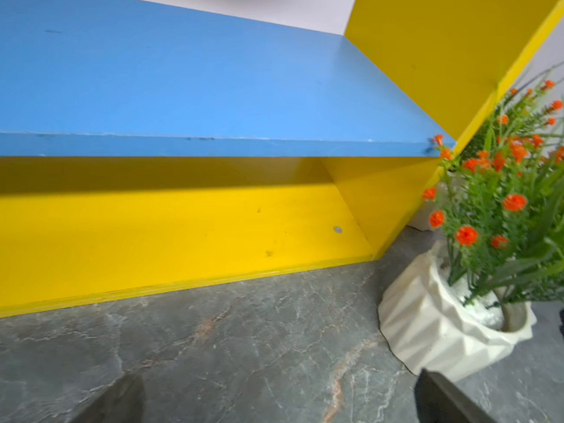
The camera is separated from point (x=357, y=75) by 273 mm.
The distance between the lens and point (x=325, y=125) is 194 mm.
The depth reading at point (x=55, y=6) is 215 mm.
